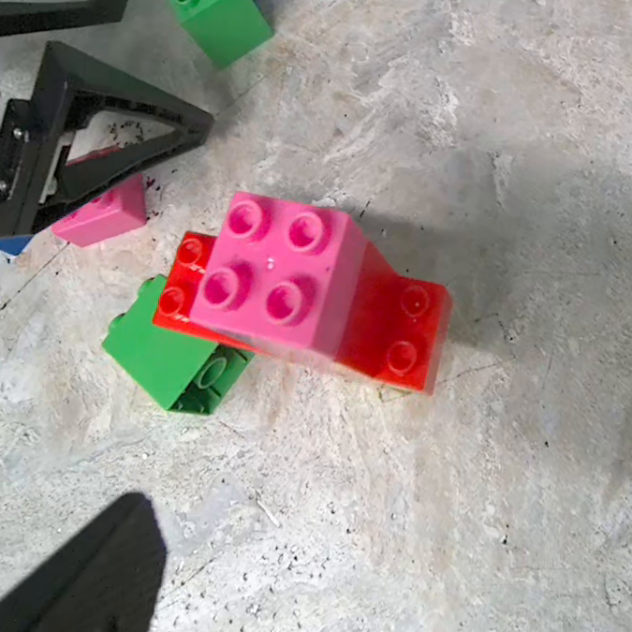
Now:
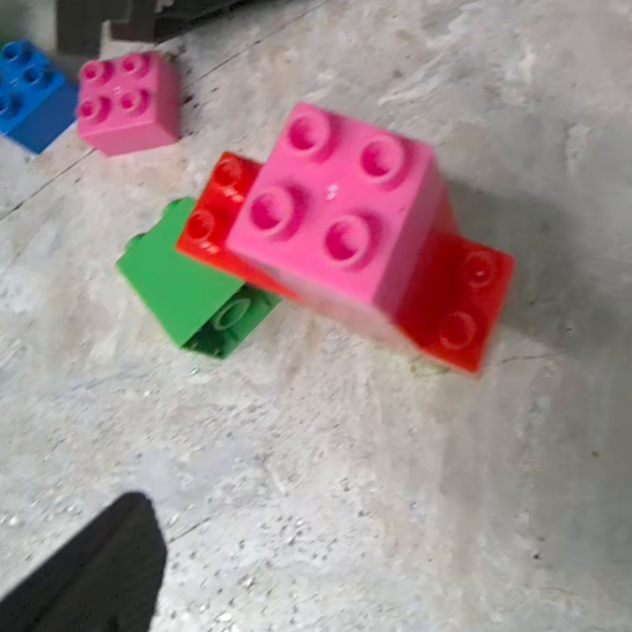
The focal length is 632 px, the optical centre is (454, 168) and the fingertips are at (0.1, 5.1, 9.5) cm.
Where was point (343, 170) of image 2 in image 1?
[277, 244]
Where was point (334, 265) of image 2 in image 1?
[277, 323]
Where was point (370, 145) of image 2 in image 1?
[296, 220]
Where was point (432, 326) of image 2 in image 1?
[379, 357]
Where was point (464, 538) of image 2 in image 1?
[441, 537]
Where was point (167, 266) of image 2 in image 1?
[147, 339]
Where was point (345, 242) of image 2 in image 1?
[286, 303]
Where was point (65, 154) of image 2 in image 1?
[42, 250]
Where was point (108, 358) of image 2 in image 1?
[104, 430]
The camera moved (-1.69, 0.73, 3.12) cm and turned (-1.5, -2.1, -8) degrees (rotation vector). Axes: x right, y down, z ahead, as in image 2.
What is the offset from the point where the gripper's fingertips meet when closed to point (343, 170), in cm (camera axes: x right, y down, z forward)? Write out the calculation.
Match in image 1: (277, 244)
Lens distortion: small
Corrected for the turn = (277, 244) rotated by (1.5, 2.1, 8) degrees = (294, 203)
Shift in x = 294 - 343 = -49 px
Pixels from centre = 294 - 454 = -160 px
Depth = (focal length · move right - pixels from centre · move ahead) / shift = (632 · (-1.69) - (-160) · 3.12) / (-49) = (-1068.08 - (-499.2)) / (-49) = -568.88 / (-49) = 11.6 cm
Right of the camera = (x - centre x) · depth / focal length = (343 - 454) · 11.6 / 632 = -2.0 cm
Down from the camera = (y - centre y) · depth / focal length = (170 - 168) · 11.6 / 632 = 0.0 cm
Offset = (right, down, depth) - fingertips = (-2.0, 0.0, 11.6) - (0.1, 5.1, 9.5) = (-2.1, -5.1, 2.1) cm
Would closing now pinch that exact spot? no
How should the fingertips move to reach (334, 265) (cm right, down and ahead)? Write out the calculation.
Match in image 1: (277, 323)
Lens distortion: small
Corrected for the turn = (277, 323) rotated by (1.5, 2.1, 8) degrees = (284, 280)
Shift in x = 284 - 334 = -50 px
Pixels from centre = 284 - 454 = -170 px
Depth = (focal length · move right - pixels from centre · move ahead) / shift = (632 · (-1.69) - (-170) · 3.12) / (-50) = (-1068.08 - (-530.4)) / (-50) = -537.68 / (-50) = 10.8 cm
Right of the camera = (x - centre x) · depth / focal length = (334 - 454) · 10.8 / 632 = -2.1 cm
Down from the camera = (y - centre y) · depth / focal length = (265 - 168) · 10.8 / 632 = 1.7 cm
Offset = (right, down, depth) - fingertips = (-2.1, 1.7, 10.8) - (0.1, 5.1, 9.5) = (-2.2, -3.4, 1.3) cm
Would closing now pinch that exact spot? no
